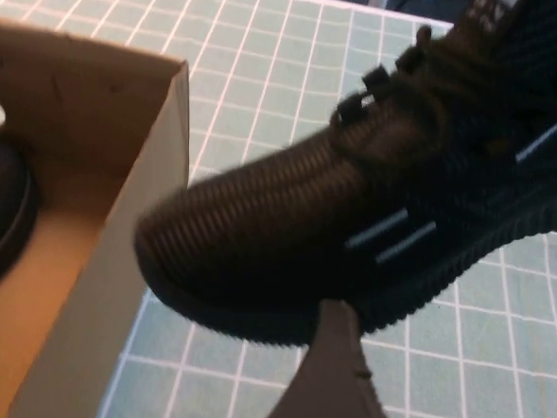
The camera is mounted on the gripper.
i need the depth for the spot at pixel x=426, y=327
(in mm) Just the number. 427
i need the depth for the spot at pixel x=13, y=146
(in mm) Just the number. 500
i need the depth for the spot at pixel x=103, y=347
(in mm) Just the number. 339
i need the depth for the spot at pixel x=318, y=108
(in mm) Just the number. 593
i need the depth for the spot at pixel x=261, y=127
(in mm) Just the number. 563
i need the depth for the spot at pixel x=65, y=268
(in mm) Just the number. 426
